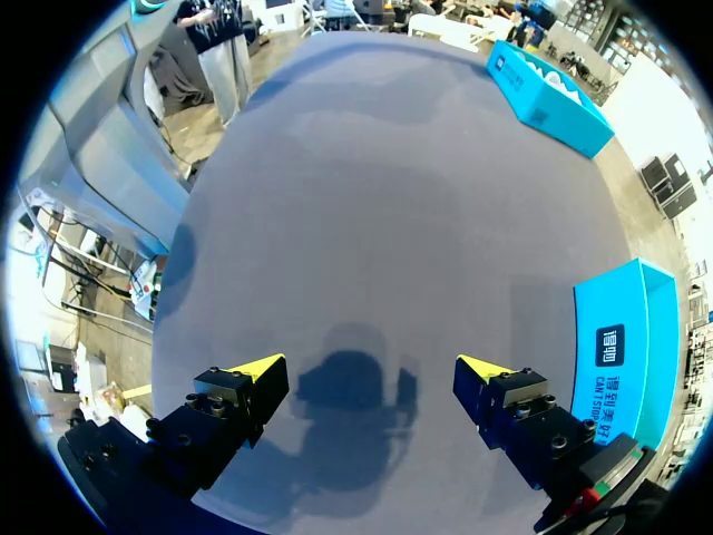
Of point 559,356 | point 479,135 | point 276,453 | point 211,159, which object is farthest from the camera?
point 479,135

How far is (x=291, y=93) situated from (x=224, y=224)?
340 mm

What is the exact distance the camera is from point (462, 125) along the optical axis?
361 mm

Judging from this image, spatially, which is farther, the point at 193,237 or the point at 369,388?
the point at 193,237

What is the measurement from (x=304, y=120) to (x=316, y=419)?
456 mm

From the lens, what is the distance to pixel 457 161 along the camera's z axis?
12.94 inches

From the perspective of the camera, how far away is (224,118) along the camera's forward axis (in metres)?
1.23

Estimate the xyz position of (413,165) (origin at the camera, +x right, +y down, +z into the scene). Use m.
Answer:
(0.062, -0.161, 0.319)

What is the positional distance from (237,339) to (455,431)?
0.28 m

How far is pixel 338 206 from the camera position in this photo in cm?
29.1

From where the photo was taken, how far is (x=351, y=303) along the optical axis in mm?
257

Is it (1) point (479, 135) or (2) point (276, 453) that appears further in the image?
(1) point (479, 135)

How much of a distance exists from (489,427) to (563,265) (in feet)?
1.15

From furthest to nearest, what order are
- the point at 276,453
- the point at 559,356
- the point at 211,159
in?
the point at 211,159 → the point at 559,356 → the point at 276,453

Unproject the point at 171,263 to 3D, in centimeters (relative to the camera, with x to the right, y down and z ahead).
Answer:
(-30.1, -1.6, 25.5)

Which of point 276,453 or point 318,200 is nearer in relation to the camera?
point 276,453

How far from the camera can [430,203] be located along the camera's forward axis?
11.81 inches

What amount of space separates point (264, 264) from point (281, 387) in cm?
20.0

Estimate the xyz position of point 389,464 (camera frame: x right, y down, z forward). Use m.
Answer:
(0.020, 0.218, 0.204)

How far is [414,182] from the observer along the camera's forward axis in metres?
0.31

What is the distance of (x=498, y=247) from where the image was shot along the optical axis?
287 millimetres

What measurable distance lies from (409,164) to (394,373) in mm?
284

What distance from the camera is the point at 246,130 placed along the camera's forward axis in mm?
335
